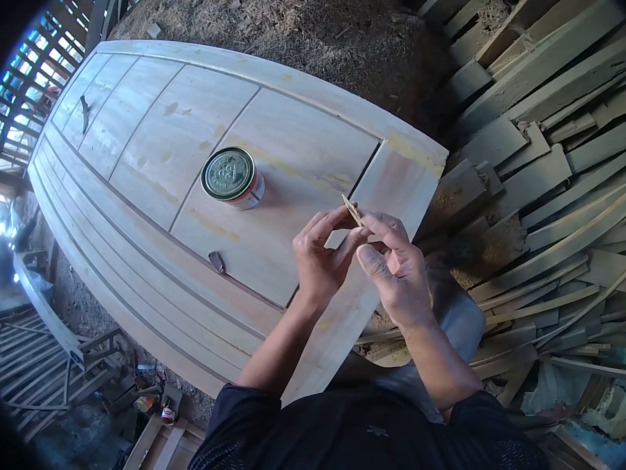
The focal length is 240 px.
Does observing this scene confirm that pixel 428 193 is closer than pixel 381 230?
No

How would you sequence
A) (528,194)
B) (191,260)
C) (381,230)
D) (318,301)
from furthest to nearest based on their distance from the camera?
(528,194) > (191,260) > (318,301) > (381,230)

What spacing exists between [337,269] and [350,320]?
24.6 centimetres

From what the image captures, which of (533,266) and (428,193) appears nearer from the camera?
(428,193)

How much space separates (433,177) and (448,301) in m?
0.40

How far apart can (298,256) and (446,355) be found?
0.25m

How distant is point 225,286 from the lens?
0.52m

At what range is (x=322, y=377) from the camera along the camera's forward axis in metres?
0.50

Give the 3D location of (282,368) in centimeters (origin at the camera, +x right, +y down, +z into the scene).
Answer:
(-5.5, 21.7, 34.7)

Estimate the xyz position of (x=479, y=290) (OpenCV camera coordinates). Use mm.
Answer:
(815, 272, 955)

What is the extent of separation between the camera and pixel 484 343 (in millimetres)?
1004

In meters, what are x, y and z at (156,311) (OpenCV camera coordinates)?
(-0.414, 0.193, 0.509)

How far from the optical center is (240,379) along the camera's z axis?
34.6 centimetres

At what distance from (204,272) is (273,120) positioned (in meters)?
0.40

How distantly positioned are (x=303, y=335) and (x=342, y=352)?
20.8 centimetres

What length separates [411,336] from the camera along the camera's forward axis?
0.27m

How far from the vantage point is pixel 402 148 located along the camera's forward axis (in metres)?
0.54

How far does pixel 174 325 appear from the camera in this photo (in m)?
0.51

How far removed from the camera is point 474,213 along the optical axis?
2.893 feet

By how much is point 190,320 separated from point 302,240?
0.41 metres

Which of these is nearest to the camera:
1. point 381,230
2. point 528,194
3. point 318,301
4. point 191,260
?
point 381,230

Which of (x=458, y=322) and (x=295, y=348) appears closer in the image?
(x=295, y=348)

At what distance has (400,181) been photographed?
52.5 cm
